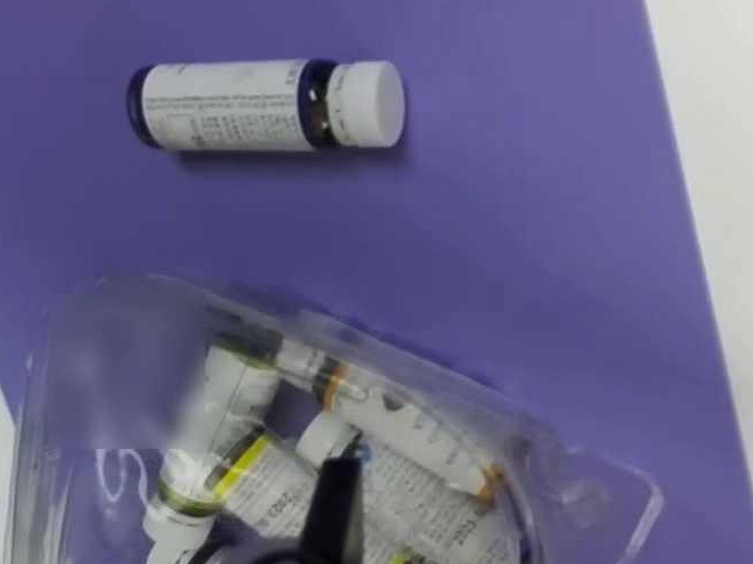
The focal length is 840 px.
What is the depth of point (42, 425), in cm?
31.1
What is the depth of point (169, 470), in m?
0.27
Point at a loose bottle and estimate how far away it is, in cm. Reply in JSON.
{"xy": [272, 104], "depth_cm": 22.5}
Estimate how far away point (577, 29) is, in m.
0.22
